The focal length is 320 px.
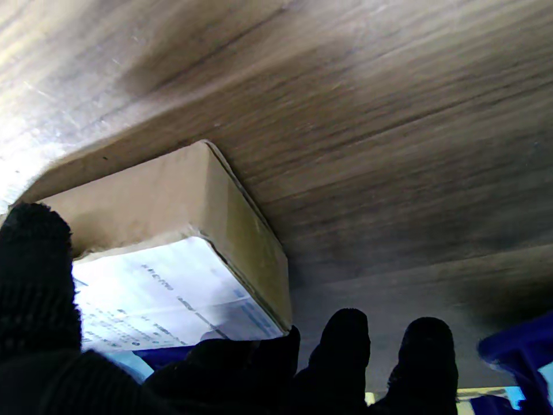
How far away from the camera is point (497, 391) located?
0.29 metres

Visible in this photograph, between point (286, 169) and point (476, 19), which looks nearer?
point (476, 19)

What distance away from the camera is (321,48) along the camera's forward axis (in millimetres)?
97

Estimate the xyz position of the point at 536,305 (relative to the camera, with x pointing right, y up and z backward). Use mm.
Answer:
(151, -58, -197)

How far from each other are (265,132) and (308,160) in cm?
2.1

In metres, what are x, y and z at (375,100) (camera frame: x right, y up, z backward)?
(0.032, 0.035, -0.108)

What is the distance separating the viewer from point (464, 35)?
0.10 metres

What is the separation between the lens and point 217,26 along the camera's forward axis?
0.09 m

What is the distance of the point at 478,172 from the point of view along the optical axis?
0.422 ft

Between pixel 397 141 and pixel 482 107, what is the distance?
0.03 metres

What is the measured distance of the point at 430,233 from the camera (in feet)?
0.51

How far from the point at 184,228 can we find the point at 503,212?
0.446 ft

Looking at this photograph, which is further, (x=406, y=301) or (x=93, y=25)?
(x=406, y=301)

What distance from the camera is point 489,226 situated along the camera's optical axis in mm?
150

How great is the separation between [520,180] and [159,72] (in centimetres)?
14.1

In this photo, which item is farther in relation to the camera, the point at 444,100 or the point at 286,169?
the point at 286,169

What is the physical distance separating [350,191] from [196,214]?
75 mm

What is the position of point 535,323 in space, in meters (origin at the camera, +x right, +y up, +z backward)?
(0.138, -0.062, -0.180)

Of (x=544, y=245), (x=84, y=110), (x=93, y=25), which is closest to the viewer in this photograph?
(x=93, y=25)

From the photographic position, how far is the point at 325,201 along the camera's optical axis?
0.14 m

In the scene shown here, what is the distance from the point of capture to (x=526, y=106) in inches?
4.33

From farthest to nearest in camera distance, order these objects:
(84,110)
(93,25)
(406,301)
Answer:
(406,301) → (84,110) → (93,25)

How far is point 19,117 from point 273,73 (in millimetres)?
100
